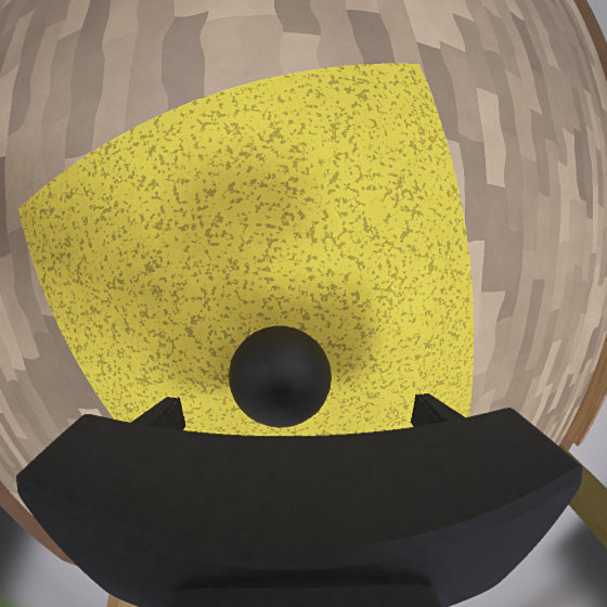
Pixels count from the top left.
Estimate depth: pixel <358, 322>. Tell me briefly.

17.7 centimeters, roughly.

Is pixel <543, 190> more in the foreground than the ball at <280, 376>? (yes/no)

No.

Do you think pixel <146, 159> or pixel <566, 398> is closer to the camera? Answer in a sentence.

That would be pixel <146, 159>.

How much distance separates the camera from pixel <62, 176>? Tell me briefly.

Close to 11.6 centimeters.

How far off is pixel <515, 179> from whoever took this picture? Tell me briefly.

Roughly 16.4 centimeters from the viewpoint.

What is the distance between the camera and pixel <298, 261>? Tell me briefly.

15.9 centimeters from the camera.

